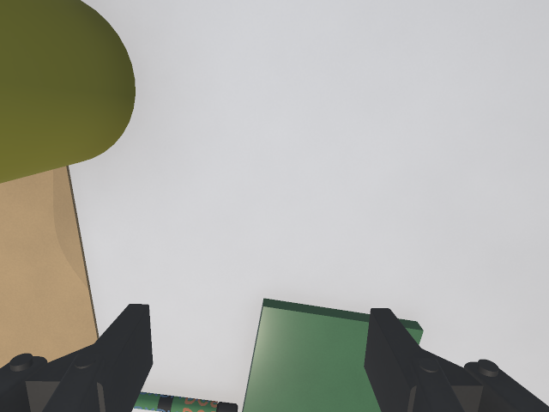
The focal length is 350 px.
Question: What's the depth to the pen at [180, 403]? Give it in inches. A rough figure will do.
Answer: I'd estimate 7 in.

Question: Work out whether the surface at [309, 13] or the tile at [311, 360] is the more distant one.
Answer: The tile at [311, 360] is more distant.

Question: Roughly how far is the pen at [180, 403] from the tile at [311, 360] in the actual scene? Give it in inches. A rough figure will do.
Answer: Best guess: 3 in.

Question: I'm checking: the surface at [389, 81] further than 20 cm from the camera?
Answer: No.

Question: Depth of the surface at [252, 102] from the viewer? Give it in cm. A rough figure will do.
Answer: Estimated at 15 cm.

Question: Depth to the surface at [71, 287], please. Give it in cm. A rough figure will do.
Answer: Maybe 16 cm.

